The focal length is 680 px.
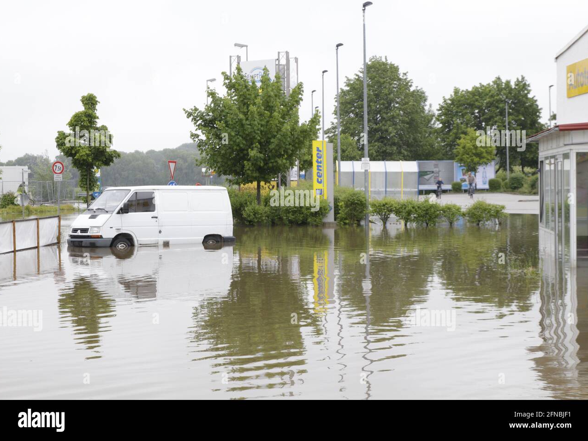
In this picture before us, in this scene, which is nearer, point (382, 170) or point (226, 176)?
point (226, 176)

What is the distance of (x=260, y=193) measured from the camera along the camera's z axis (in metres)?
31.8

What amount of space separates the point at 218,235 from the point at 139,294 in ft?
30.1

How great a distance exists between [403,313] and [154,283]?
540 centimetres

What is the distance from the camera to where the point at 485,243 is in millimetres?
20869

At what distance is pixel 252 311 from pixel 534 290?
17.1 feet

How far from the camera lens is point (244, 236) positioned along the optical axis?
2503 centimetres

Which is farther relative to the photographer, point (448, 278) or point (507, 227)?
point (507, 227)

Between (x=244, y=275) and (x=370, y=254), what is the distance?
16.5ft

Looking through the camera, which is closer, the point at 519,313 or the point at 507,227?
the point at 519,313

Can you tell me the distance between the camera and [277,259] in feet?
57.0

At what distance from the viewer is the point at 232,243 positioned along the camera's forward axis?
21.3m

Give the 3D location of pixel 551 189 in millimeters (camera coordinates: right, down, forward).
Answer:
(6831, -813, 17884)

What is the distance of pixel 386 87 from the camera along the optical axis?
7680cm

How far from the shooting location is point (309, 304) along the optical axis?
1089cm

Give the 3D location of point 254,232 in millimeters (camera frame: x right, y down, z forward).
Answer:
(-1571, 471, 27064)

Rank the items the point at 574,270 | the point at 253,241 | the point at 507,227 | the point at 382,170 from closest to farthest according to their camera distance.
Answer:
the point at 574,270
the point at 253,241
the point at 507,227
the point at 382,170

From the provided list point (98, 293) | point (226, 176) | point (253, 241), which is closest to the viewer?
point (98, 293)

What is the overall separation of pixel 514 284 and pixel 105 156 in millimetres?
29765

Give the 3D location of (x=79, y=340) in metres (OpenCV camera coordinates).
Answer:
(-2.69, 1.50, 8.45)

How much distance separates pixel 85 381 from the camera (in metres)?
6.58
